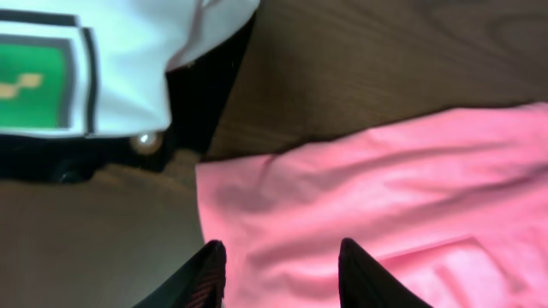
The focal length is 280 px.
Input: If I widen the canvas only on the side where the green tag at 32,65 lies relative to the gripper, do I extend the right or left edge?
Output: left
Input: A puck slides from the green tag at 32,65 horizontally toward the right border of the image. Will it go over the image's central vertical line?
Output: yes
